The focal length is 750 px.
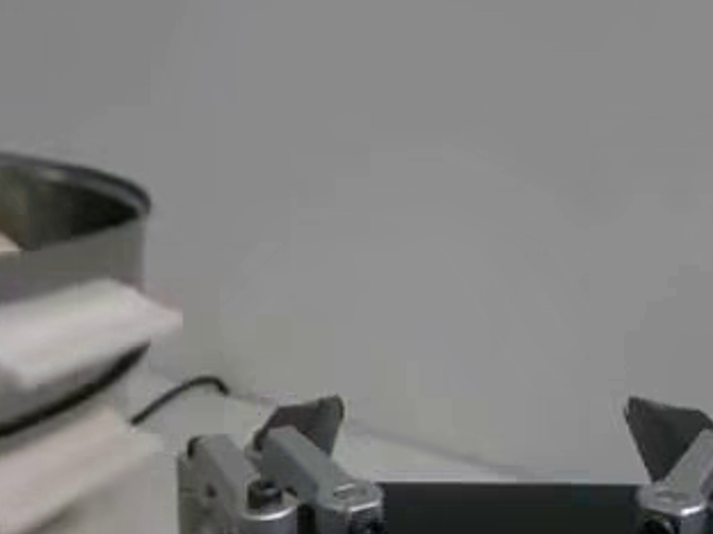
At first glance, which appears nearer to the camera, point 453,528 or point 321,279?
point 453,528

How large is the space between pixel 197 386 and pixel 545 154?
0.385 metres

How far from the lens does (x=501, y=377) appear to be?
58.8 centimetres

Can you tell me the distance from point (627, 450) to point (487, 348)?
5.18 inches

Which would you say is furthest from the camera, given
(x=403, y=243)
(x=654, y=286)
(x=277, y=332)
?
(x=277, y=332)

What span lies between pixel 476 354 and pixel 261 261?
204mm

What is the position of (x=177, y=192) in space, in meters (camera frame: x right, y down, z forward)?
(-0.157, -0.067, 0.689)

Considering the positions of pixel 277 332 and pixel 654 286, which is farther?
pixel 277 332

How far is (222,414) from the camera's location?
66.8 centimetres

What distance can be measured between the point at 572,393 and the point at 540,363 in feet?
0.109

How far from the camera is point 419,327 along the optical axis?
61.0cm

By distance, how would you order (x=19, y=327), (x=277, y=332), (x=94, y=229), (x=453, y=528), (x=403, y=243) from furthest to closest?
(x=277, y=332), (x=403, y=243), (x=94, y=229), (x=19, y=327), (x=453, y=528)

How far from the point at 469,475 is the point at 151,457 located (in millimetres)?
311

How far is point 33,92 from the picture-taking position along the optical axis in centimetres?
73.9

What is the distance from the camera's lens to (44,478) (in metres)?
0.313

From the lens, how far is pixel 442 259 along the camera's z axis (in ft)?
1.930

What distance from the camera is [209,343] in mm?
707

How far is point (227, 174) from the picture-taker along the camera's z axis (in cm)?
66.2

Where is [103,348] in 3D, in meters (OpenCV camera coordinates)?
(-0.096, 0.031, 0.303)

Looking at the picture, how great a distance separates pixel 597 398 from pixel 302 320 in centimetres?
25.6

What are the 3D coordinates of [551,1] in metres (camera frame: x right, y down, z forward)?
(0.139, -0.189, 0.512)

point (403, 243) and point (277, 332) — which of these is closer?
point (403, 243)

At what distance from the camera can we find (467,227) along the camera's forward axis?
1.883ft
